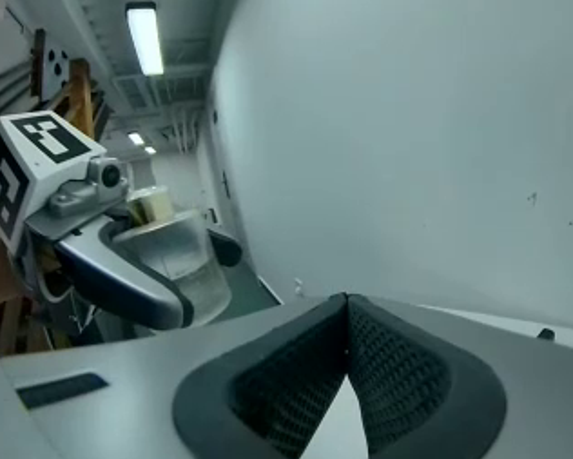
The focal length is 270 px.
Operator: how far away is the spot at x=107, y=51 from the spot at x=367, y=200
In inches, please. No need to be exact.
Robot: 123 inches
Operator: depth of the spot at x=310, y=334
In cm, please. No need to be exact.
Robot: 9 centimeters
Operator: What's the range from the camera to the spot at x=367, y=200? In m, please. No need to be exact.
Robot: 0.71 meters
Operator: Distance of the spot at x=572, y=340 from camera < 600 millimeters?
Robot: yes
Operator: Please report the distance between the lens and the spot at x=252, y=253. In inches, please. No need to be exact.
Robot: 110 inches
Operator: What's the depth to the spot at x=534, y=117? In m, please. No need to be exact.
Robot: 0.26 meters
